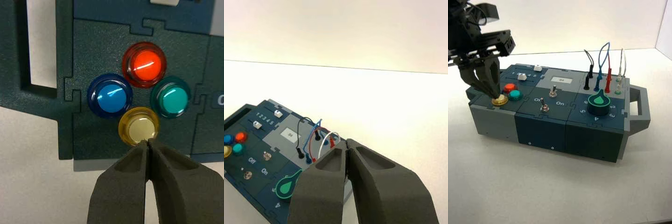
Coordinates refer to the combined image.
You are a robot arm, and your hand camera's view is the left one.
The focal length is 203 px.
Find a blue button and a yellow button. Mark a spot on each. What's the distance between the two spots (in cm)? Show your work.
Blue button: at (110, 96), depth ≈ 13.9 cm
Yellow button: at (138, 126), depth ≈ 15.1 cm
Offset in the image plane ≈ 2.9 cm
Depth offset = 15.1 - 13.9 = 1.2 cm
Distance = sqrt(offset in the image plane^2 + depth offset^2) = sqrt(2.9^2 + 1.2^2) = 3.1 cm
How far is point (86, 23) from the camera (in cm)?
13.0
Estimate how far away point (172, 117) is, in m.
0.159
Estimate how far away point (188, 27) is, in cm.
14.8
